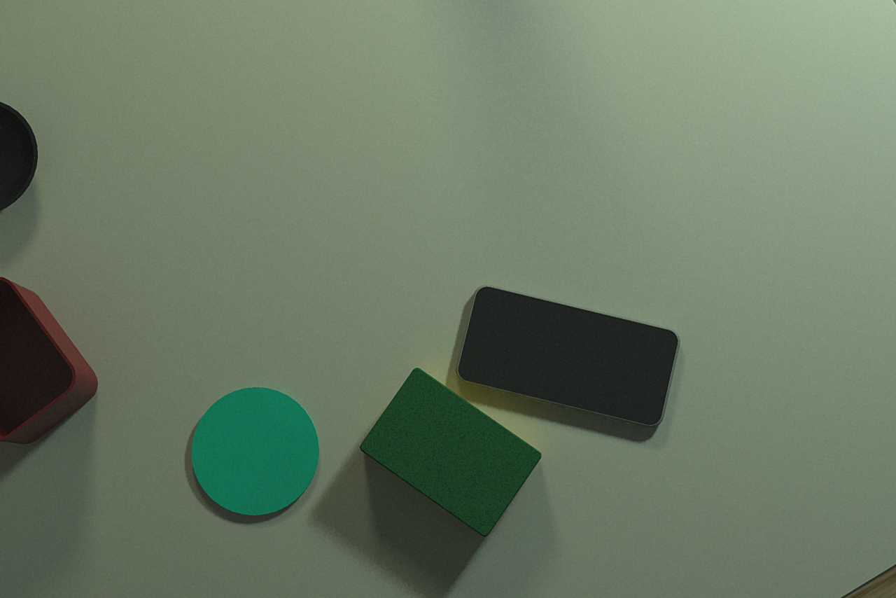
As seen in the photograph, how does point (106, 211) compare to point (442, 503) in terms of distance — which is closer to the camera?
point (442, 503)

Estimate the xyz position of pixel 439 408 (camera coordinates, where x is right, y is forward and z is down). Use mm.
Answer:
(-6, 983, 75)

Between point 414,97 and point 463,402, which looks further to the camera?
point 414,97

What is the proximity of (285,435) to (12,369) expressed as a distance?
0.201 meters

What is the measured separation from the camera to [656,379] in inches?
39.65

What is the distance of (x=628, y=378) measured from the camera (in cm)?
100.7

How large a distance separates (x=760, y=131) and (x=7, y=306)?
557 mm

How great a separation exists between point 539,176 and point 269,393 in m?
0.249

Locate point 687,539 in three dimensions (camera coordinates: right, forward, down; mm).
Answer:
(167, 999, 168)

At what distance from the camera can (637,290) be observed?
3.361ft

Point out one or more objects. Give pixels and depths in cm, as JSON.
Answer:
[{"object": "coaster", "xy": [255, 451], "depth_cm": 100.8}]

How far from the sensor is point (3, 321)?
1024 millimetres

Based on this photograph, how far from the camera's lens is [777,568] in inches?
39.21

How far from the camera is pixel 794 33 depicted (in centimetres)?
104.9

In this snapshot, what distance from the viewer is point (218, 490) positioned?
100.5cm

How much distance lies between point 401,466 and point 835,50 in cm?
43.8

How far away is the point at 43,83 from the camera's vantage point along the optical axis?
1.052 metres
